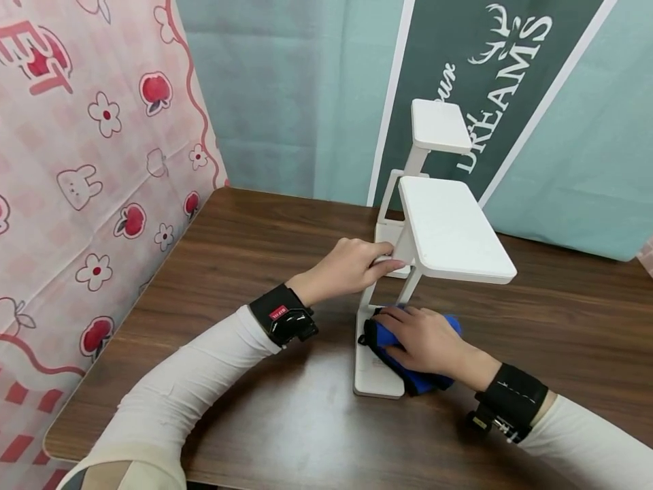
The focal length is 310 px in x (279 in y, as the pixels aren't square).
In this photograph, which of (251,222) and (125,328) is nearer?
(125,328)

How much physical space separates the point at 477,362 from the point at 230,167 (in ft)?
2.097

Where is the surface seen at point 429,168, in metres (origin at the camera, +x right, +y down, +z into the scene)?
(0.190, -0.157, 0.577)

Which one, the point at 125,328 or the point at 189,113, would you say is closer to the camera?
the point at 125,328

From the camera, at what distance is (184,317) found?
1.715 ft

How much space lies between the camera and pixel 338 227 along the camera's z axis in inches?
27.95

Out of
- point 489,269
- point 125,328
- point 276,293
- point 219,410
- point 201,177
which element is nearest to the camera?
point 489,269

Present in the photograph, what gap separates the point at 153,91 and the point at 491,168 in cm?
64.6

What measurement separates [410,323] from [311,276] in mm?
161

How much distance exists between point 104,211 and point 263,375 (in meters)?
0.362

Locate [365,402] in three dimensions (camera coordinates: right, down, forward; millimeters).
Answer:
(57, 250, 449)

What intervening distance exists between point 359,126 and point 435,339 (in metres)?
0.446

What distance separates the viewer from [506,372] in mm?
368

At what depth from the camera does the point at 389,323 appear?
17.80 inches

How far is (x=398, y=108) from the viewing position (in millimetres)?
570

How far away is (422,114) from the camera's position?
437 millimetres

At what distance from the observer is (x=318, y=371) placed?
474mm

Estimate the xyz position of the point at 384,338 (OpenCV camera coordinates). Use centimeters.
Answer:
(8.3, 14.9, 44.8)

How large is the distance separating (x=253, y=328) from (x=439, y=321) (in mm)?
256

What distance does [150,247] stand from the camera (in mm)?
605

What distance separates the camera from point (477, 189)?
672 millimetres

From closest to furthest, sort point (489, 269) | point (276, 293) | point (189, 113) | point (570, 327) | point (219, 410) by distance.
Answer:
point (489, 269) → point (276, 293) → point (219, 410) → point (570, 327) → point (189, 113)
